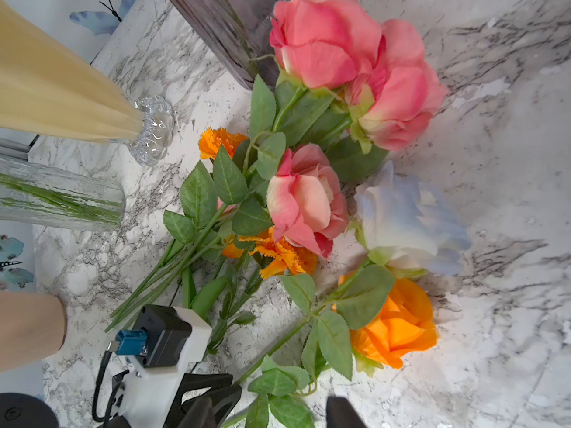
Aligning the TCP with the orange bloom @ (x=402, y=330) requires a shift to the right.
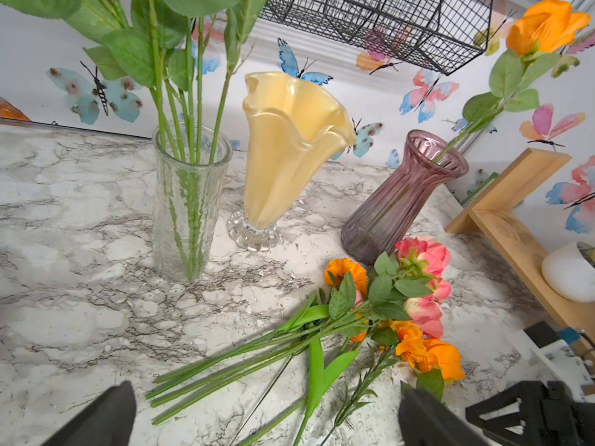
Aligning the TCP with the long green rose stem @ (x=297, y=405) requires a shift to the right.
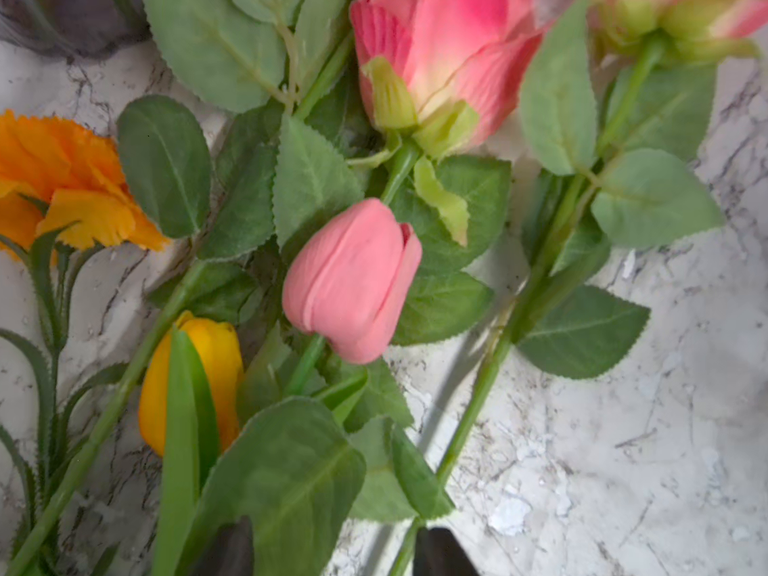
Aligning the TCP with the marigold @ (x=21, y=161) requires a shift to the left.
